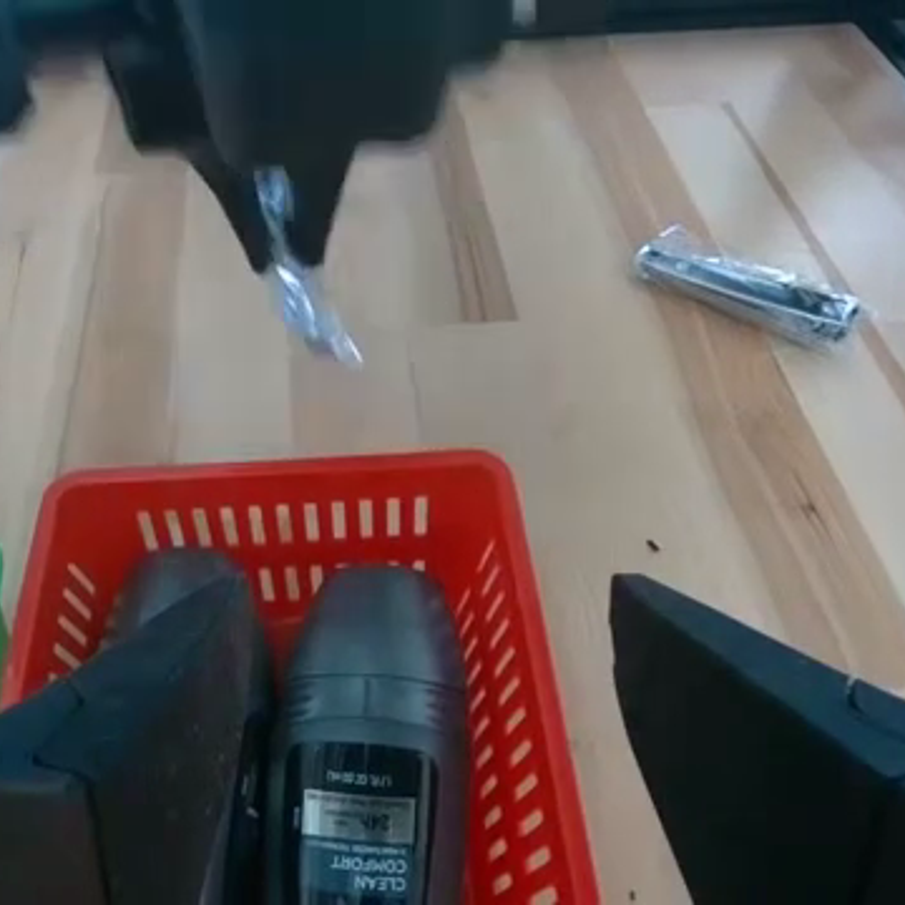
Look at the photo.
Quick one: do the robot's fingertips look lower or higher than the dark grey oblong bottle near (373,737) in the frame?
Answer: The robot's fingertips are higher in the frame.
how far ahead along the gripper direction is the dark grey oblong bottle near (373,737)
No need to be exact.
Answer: Looks like 2 inches.
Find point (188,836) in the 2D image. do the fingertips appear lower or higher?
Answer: In the 2D image, the fingertips appear higher than point (188,836).
